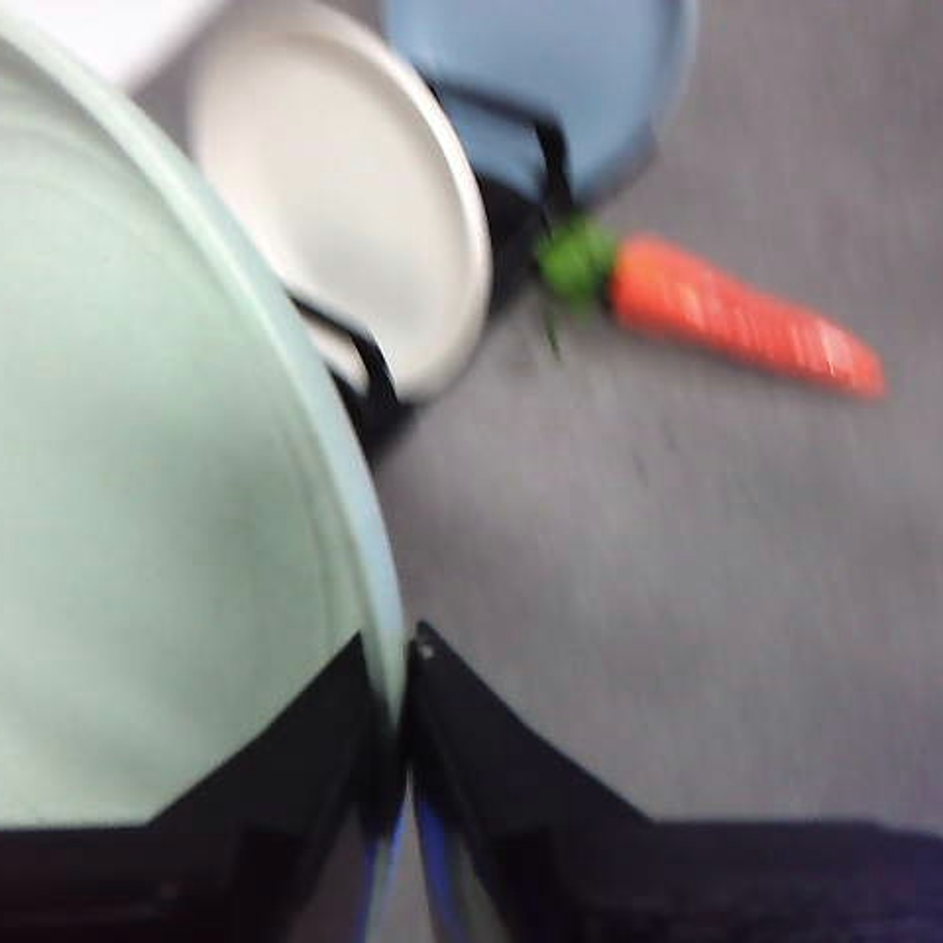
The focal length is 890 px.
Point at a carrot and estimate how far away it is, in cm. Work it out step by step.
Position in the image: (663, 293)
Edges: (548, 238), (880, 394)
Span in the image = sqrt((880 - 548)^2 + (394 - 238)^2) = 367 px
Actual span: about 18.6 cm
Depth = focal length * actual span / span in the image = 890 * 18.6 / 367 = 45.1 cm
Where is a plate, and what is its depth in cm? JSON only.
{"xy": [69, 519], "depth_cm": 17.6}
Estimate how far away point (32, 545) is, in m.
0.18
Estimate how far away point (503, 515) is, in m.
0.46
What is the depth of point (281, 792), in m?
0.08
